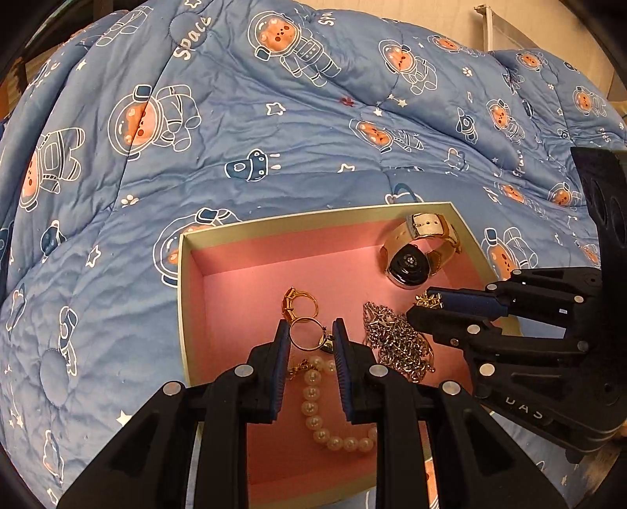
> Taking the surface at <314, 275> as the reference, how far behind it is the surface at <435, 114> in depth?
(A) 8.5 inches (B) 4.6 inches
B
> Taking the surface at <359, 368> as the reference, how far behind it is the surface at <321, 387> in depth?
(A) 1.9 inches (B) 1.0 inches (C) 3.7 inches (D) 7.2 inches
A
> Taking the surface at <419, 357> as the reference, how far behind it is the surface at <191, 225> in depth?
(A) 1.4 inches (B) 4.0 inches (C) 2.4 inches
A
> Let me know the depth of the surface at <238, 318>.
(A) 9.9 inches (B) 5.8 inches
B
> The surface at <191, 225> and the surface at <419, 357>: distance?
(A) 8.1 inches (B) 3.5 inches (C) 2.4 inches (D) 5.3 inches
A
